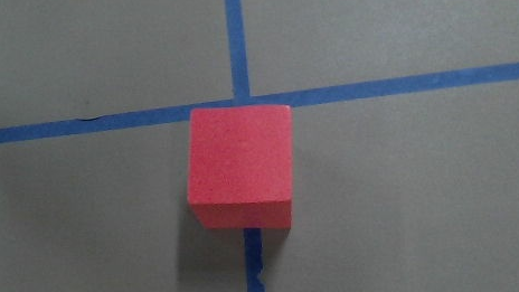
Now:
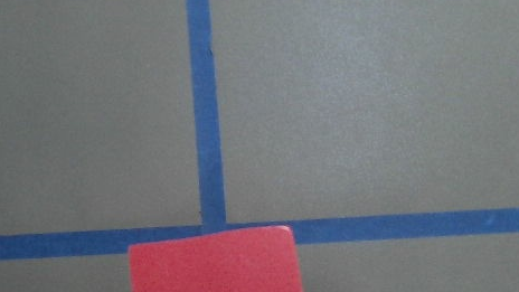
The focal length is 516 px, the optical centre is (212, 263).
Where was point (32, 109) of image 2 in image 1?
[121, 32]
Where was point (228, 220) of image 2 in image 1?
[251, 95]
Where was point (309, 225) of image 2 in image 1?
[306, 93]
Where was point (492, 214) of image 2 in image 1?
[437, 75]
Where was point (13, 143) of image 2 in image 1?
[110, 56]
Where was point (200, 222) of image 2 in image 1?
[232, 96]
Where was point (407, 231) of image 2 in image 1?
[376, 91]
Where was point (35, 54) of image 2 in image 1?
out of view
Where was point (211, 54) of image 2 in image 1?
out of view
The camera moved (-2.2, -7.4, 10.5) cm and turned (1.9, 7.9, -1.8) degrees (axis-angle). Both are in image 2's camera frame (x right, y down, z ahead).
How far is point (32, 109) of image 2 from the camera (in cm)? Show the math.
In image 1: (121, 32)
Lens distortion: small
With the camera's turn undone = (121, 32) rotated by (-1.9, -7.9, 1.8) degrees = (55, 41)
Shift in y = 41 - 109 = -68 px
Pixels from centre = 41 - 263 = -222 px
Depth = (focal length × move down - pixels from centre × move ahead) / shift = (516 × (-7.4) - (-222) × 10.5) / (-68) = (-3818.4 - (-2331)) / (-68) = -1487.4 / (-68) = 21.9 cm
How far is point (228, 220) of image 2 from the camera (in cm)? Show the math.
In image 1: (251, 95)
Lens distortion: small
With the camera's turn undone = (251, 95) rotated by (-1.9, -7.9, 1.8) degrees = (185, 114)
Shift in y = 114 - 220 = -106 px
Pixels from centre = 114 - 263 = -149 px
Depth = (focal length × move down - pixels from centre × move ahead) / shift = (516 × (-7.4) - (-149) × 10.5) / (-106) = (-3818.4 - (-1564.5)) / (-106) = -2253.9 / (-106) = 21.3 cm
